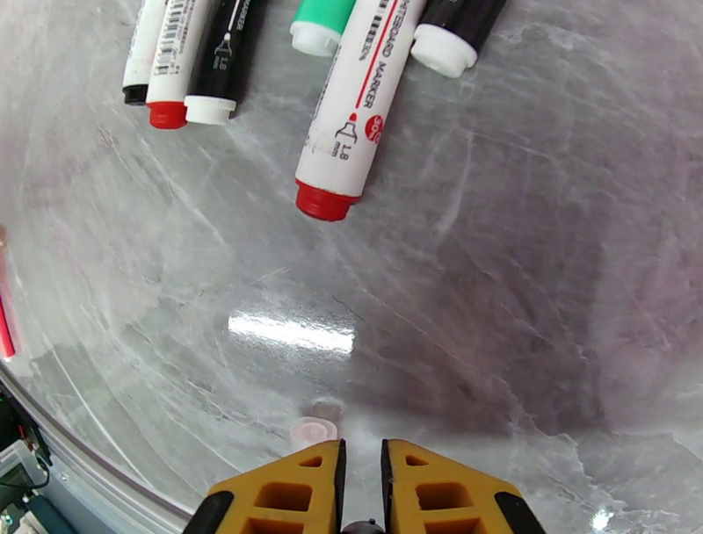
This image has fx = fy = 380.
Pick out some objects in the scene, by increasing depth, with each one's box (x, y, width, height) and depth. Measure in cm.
black marker: [411, 0, 95, 77]; 6.6 cm
small translucent plastic cap: [411, 25, 67, 53]; 6.8 cm
green marker: [290, 0, 66, 57]; 7.3 cm
small translucent plastic cap: [290, 21, 51, 36]; 7.6 cm
white whiteboard marker: [295, 0, 130, 221]; 7.6 cm
white whiteboard marker: [147, 0, 65, 129]; 7.9 cm
white whiteboard marker: [122, 0, 46, 105]; 8.1 cm
black marker: [185, 0, 81, 126]; 8.3 cm
small translucent plastic cap: [296, 179, 64, 43]; 8.3 cm
small translucent plastic cap: [185, 96, 52, 30]; 8.7 cm
small translucent plastic cap: [148, 102, 39, 27]; 9.0 cm
small translucent plastic cap: [290, 417, 47, 35]; 11.8 cm

